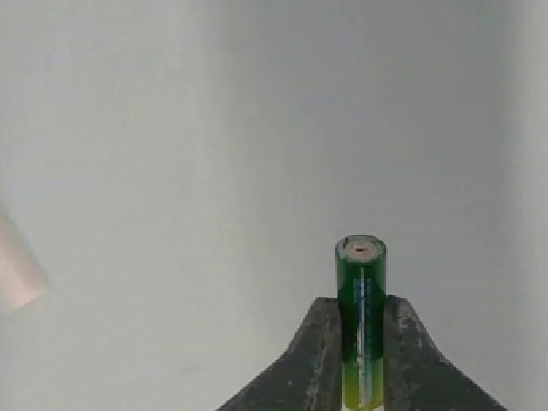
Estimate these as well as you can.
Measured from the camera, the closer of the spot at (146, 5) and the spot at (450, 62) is the spot at (450, 62).
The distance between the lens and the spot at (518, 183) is 8.7 inches.
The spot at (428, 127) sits 9.0 inches from the camera.
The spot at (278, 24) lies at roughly 9.5 inches from the camera.
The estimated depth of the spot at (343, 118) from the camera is 9.5 inches.
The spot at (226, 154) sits 10.5 inches from the camera.
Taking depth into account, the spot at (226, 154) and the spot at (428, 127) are 3.1 inches apart.
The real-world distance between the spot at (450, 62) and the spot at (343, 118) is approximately 1.7 inches.
